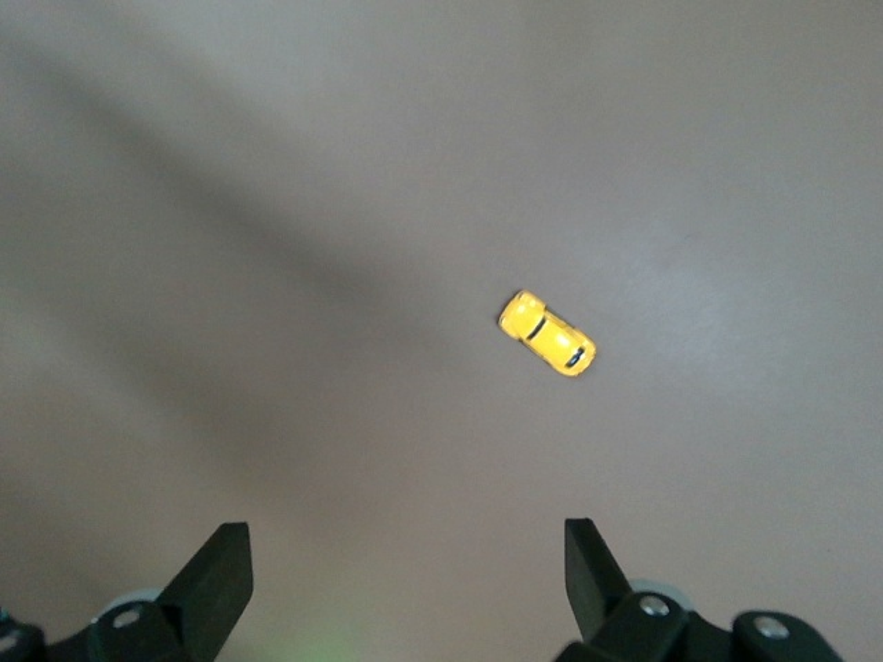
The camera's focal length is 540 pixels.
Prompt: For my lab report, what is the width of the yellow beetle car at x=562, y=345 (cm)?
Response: 4 cm.

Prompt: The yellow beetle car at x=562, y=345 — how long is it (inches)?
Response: 4 in.

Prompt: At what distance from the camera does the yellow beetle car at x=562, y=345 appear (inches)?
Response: 21 in.

